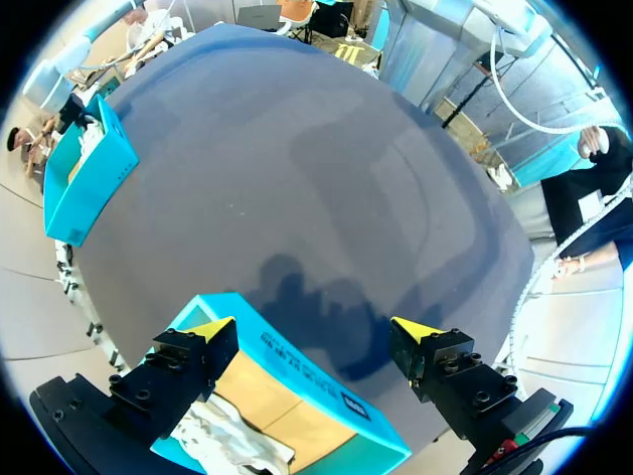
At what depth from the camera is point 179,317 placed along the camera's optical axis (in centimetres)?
18.4

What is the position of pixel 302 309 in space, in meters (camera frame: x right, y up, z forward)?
(-0.023, -0.117, 0.334)

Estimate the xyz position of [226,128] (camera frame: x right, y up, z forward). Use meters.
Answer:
(-0.198, 0.243, 0.399)

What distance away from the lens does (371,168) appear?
40.5 centimetres

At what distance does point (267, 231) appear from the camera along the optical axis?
35.7cm

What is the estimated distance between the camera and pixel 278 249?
35.2cm

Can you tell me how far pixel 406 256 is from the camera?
37.1 centimetres

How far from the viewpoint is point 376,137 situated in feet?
1.40

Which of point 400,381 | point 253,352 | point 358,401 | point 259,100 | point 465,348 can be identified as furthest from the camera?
point 259,100

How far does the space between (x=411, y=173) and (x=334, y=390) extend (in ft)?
1.42

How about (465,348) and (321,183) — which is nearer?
(465,348)

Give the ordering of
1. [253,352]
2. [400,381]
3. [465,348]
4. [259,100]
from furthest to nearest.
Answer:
[259,100]
[400,381]
[253,352]
[465,348]

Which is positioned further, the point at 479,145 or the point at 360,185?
the point at 479,145

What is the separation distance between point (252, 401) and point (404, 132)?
0.65m

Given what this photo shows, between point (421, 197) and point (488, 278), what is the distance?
0.27m

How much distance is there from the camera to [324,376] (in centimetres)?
28.3

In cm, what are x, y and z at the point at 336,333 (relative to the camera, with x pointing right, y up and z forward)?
(3.4, -16.1, 33.0)

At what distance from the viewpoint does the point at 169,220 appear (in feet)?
1.12

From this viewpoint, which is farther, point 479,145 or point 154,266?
point 479,145

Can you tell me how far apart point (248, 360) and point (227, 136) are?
1.447 feet

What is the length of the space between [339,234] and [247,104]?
381 mm

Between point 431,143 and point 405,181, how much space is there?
164 mm

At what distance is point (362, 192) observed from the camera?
391mm
